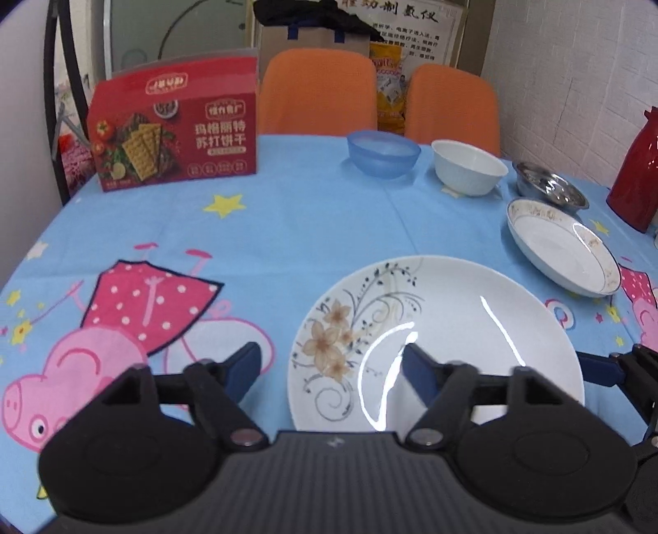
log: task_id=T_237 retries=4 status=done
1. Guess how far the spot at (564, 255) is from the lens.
31.5cm, roughly.
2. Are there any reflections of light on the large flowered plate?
Yes, bright white streaks of light reflect off its glossy surface.
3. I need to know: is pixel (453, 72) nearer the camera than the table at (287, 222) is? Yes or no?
No
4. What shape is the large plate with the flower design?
The large plate is round.
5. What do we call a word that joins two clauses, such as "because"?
It is called a conjunction.
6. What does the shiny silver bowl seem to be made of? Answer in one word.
Metal
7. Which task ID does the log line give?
T_237
